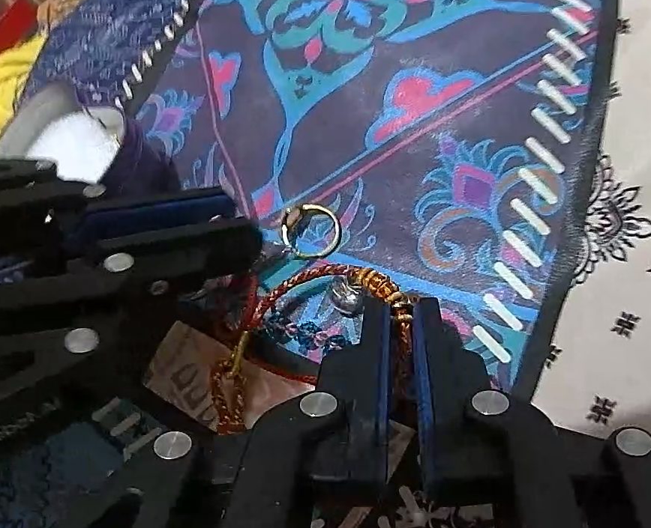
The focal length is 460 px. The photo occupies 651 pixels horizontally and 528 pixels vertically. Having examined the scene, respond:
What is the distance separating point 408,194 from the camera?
0.144m

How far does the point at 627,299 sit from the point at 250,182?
0.435 feet

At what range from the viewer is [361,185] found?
15.1 centimetres

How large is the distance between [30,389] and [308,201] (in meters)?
0.110

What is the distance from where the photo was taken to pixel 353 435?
0.079 metres

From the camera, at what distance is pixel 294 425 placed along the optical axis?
0.256 feet

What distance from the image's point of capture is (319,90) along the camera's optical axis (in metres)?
0.160

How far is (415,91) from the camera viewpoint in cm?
14.5

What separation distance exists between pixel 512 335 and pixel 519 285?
0.050ft

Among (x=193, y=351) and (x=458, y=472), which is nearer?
(x=458, y=472)

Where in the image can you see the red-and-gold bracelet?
[325,284]

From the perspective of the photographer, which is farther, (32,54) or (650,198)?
(32,54)

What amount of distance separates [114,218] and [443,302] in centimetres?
10.0

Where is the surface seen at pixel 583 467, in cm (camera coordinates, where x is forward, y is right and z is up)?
(6.4, 4.1, -3.6)

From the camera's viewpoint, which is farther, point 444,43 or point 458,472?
point 444,43

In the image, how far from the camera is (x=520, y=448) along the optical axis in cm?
6.7

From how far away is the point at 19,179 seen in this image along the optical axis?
0.421ft

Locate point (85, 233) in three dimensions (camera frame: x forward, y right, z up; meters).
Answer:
(0.123, -0.071, 0.007)
